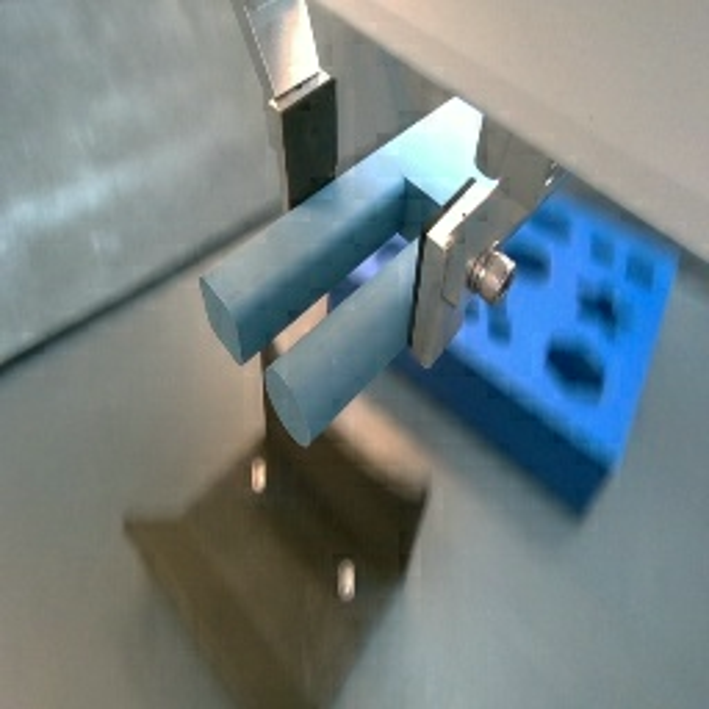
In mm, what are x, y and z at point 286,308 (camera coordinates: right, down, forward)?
(-19, -11, 137)

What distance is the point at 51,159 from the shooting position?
350 mm

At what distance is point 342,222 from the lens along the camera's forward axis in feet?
0.479

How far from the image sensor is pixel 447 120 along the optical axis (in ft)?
0.578

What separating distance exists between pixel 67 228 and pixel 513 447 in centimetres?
37.1

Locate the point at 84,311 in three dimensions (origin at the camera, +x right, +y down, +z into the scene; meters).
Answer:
(-0.214, -0.026, 0.352)

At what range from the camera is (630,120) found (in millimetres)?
61

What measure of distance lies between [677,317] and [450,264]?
0.444 m

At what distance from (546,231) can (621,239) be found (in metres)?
0.073

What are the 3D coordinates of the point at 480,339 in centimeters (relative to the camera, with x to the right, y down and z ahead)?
(9.6, -0.8, 31.0)

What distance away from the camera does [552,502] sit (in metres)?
0.298

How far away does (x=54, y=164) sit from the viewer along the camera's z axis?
0.350 metres

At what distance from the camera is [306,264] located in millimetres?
138

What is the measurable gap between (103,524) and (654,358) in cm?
45.7

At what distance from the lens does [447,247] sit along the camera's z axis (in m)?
0.106

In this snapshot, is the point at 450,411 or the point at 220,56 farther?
the point at 220,56

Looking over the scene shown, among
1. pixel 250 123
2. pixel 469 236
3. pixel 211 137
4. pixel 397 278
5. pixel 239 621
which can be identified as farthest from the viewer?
pixel 250 123

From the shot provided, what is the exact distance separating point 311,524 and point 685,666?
0.223 meters

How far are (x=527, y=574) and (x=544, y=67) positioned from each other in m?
0.257

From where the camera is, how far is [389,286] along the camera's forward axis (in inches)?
5.32

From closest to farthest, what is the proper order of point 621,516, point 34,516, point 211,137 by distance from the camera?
1. point 34,516
2. point 621,516
3. point 211,137

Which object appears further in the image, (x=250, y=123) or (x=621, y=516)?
(x=250, y=123)

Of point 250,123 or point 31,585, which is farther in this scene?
point 250,123
